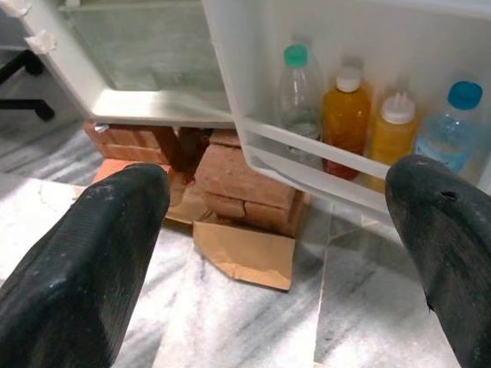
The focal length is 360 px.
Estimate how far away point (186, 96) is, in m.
0.82
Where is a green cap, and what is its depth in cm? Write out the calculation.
Pixel: (295, 56)
Endpoints: (283, 56), (307, 56)
Span in the image = 307 − 283 = 24 px
Physical span ≈ 3.0 cm
Depth = focal length × physical span / span in the image = 360 × 3.0 / 24 = 45.0 cm
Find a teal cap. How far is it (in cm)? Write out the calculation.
Pixel: (464, 94)
Endpoints: (450, 90), (479, 100)
Span in the image = √((479 − 450)² + (100 − 90)²) = 31 px
Physical span ≈ 2.9 cm
Depth = focal length × physical span / span in the image = 360 × 2.9 / 31 = 33.7 cm
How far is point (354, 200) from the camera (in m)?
0.49
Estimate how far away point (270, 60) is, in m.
0.49
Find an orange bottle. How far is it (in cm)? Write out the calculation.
Pixel: (396, 124)
Endpoints: (375, 124), (415, 133)
Span in the image = √((415 − 375)² + (133 − 124)²) = 41 px
Physical span ≈ 4.8 cm
Depth = focal length × physical span / span in the image = 360 × 4.8 / 41 = 42.1 cm
